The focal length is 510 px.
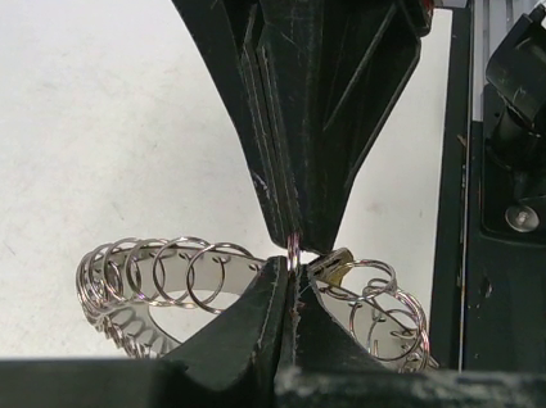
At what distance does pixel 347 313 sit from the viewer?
0.157 m

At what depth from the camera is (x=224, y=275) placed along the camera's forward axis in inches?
6.27

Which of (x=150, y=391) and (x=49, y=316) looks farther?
(x=49, y=316)

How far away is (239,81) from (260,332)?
0.082 meters

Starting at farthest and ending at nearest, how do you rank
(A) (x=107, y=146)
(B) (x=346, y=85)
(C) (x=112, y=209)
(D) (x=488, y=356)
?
(A) (x=107, y=146) > (C) (x=112, y=209) > (D) (x=488, y=356) > (B) (x=346, y=85)

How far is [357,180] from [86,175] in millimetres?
271

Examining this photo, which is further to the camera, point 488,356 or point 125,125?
point 125,125

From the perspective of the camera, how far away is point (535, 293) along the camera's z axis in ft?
1.351

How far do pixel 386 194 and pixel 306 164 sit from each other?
1.156ft

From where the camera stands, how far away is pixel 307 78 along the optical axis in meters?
0.132

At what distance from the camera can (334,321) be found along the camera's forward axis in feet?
0.317

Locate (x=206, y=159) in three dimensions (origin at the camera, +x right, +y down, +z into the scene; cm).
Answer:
(-6.7, -4.5, 52.0)

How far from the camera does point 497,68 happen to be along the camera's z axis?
1.341ft

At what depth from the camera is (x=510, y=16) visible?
0.632 m

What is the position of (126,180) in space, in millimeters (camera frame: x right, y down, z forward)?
(-145, -23, 512)

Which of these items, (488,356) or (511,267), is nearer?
(488,356)

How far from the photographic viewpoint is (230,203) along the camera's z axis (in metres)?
0.487

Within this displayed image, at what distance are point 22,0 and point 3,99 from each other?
0.643 feet

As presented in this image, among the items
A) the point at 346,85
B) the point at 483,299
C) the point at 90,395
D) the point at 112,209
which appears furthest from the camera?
the point at 112,209

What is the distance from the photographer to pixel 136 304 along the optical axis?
188 mm

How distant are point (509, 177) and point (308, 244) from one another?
38.4 cm

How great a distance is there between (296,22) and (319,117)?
0.027 m

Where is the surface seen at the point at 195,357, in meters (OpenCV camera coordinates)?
(-0.012, 0.024, 0.079)
